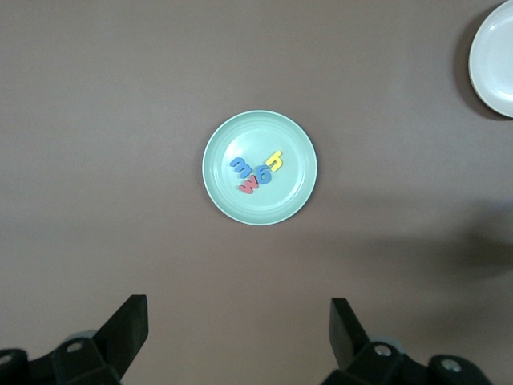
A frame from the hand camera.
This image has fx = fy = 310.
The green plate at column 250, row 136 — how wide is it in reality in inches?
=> 7.8
